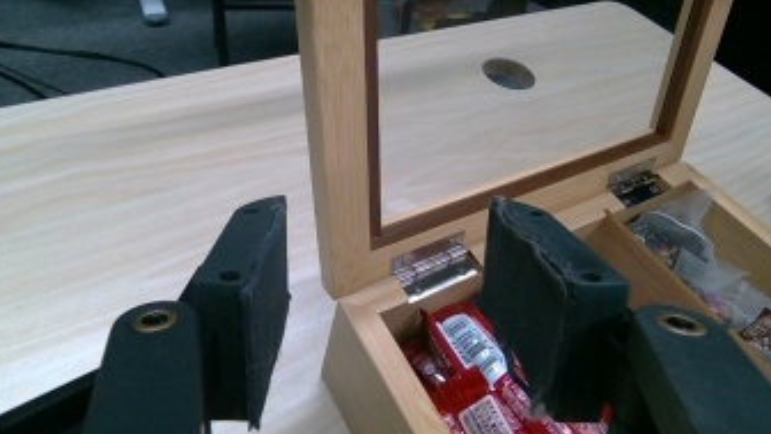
To find the lid at (581, 49) in a copy of this photo rotated 180 degrees, should you look on the right or left?
left
If someone blew on the lid at (581, 49) from the side facing the middle of the photo, which way would it drift in the image, right or left?
right
Which is nearer to bumping into the bottom border of the picture: the hinge at (439, 265) or the lid at (581, 49)?
the hinge
Looking from the bottom of the picture upward, is the hinge at (439, 265) seen later than the lid at (581, 49)?
no
